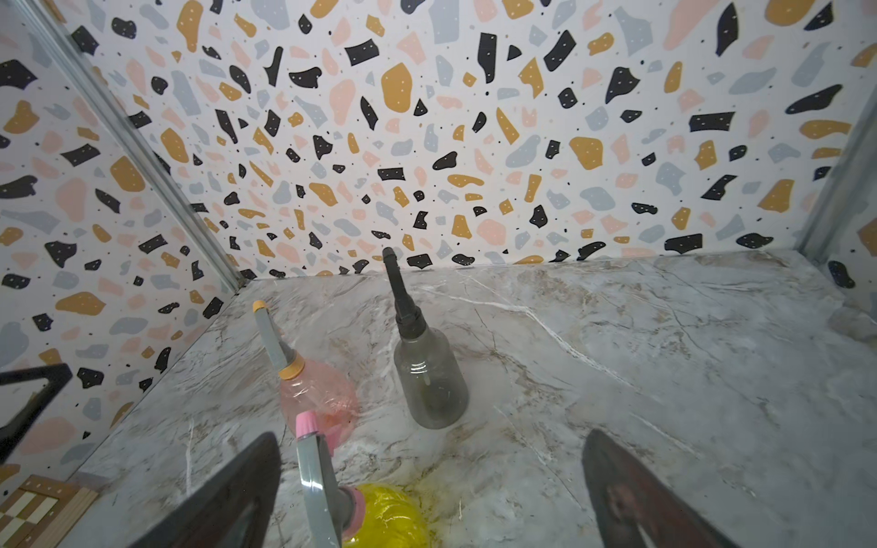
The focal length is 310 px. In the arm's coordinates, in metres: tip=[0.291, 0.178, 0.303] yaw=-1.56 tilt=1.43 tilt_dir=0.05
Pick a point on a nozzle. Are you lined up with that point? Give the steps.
Nozzle: at (409, 318)
Where the gripper would land if lowered straight down: below the image
Gap right in the image ≈ -0.055 m
Gap up in the image ≈ 0.189 m
Image right, in the arm's axes = (cos(yaw), sin(yaw)) = (cos(-1.56), sin(-1.56)) = (0.011, -1.000)
Image up, in the arm's axes = (-sin(yaw), cos(yaw)) = (1.000, 0.011)
Move = gap right × image right + gap up × image up = -0.055 × (0.011, -1.000) + 0.189 × (1.000, 0.011) = (0.188, 0.057) m
New position = tip + move = (0.291, 0.178) + (0.188, 0.057) = (0.479, 0.235) m
Distance to move = √(0.188² + 0.057²) = 0.196 m
Lined up (within 0.02 m)? 0.196 ≥ 0.02, so no
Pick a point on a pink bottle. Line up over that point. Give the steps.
Pink bottle: at (318, 389)
Where the gripper would land if lowered straight down: below the image
Gap right in the image ≈ -0.194 m
Gap up in the image ≈ 0.184 m
Image right, in the arm's axes = (cos(yaw), sin(yaw)) = (cos(-1.56), sin(-1.56)) = (0.011, -1.000)
Image up, in the arm's axes = (-sin(yaw), cos(yaw)) = (1.000, 0.011)
Move = gap right × image right + gap up × image up = -0.194 × (0.011, -1.000) + 0.184 × (1.000, 0.011) = (0.182, 0.196) m
New position = tip + move = (0.291, 0.178) + (0.182, 0.196) = (0.473, 0.374) m
Distance to move = √(0.182² + 0.196²) = 0.267 m
Lined up before the move (within 0.02 m)? 0.267 ≥ 0.02, so no
